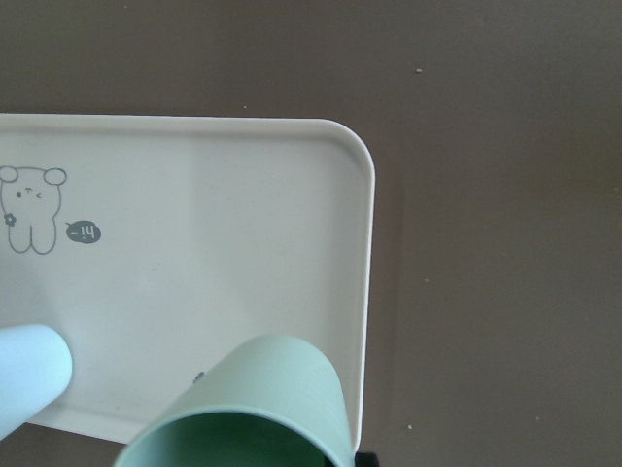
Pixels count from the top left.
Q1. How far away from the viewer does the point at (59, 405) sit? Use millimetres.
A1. 331 millimetres

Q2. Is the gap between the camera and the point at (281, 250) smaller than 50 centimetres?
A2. yep

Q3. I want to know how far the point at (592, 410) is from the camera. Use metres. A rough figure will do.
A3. 0.25 metres

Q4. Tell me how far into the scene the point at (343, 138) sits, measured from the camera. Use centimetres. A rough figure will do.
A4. 27 centimetres

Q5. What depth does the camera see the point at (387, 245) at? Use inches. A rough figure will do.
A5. 11 inches

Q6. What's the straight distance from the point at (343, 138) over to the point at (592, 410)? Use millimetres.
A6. 209 millimetres

